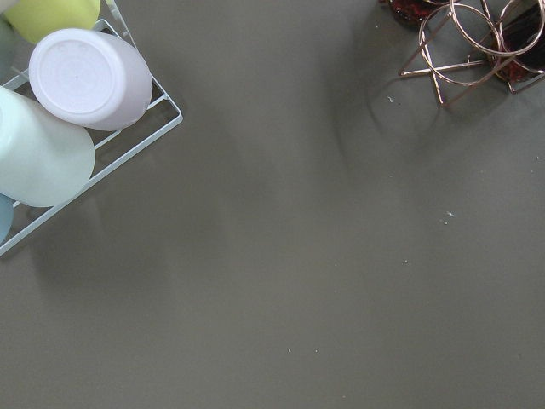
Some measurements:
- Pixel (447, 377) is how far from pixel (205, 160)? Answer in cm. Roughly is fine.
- 33cm
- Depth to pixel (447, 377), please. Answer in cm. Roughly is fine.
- 40cm
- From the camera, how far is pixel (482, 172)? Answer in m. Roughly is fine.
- 0.43m
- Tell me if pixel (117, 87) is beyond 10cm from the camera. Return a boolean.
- true
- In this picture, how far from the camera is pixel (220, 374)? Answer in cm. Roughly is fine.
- 37cm
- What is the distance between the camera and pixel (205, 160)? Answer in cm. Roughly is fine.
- 40cm
